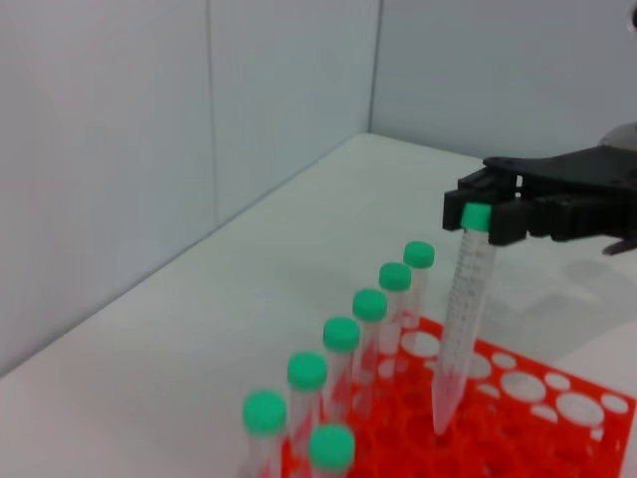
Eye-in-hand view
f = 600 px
The camera is separated from the surface at (144, 199) by 53.7 centimetres.
The surface at (430, 55) is at a depth of 84.6 centimetres.
By my estimate, the surface at (22, 206) is 42.9 centimetres from the camera.
Of the two, the surface at (281, 139) and the surface at (564, 408), the farther is the surface at (281, 139).
The estimated distance from the surface at (405, 83) to the surface at (144, 199) is 48.4 centimetres.
Between the surface at (368, 216) and the surface at (405, 83), the one that comes first in depth is the surface at (368, 216).
